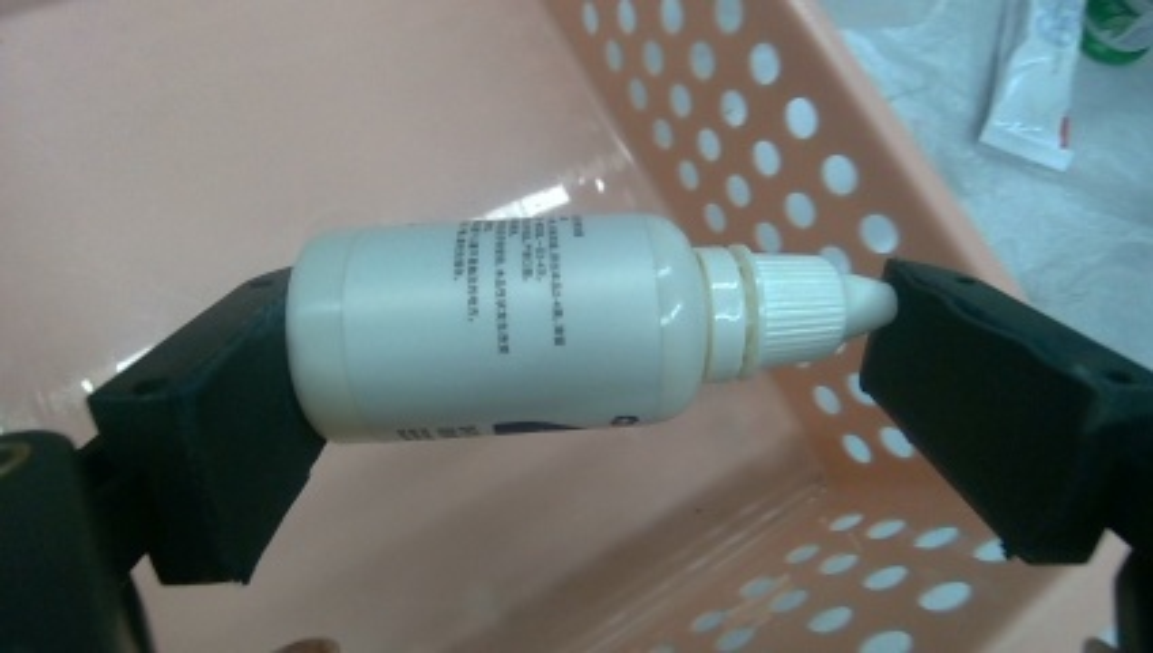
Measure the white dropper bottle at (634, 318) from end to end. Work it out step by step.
True span ≈ 7.7 cm
Edge pixels: (286, 340), (892, 303)
Span in pixels = sqrt((892 - 286)^2 + (340 - 303)^2) = 607 px
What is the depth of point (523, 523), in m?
0.16
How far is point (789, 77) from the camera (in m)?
0.13
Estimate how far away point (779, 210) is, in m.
0.15
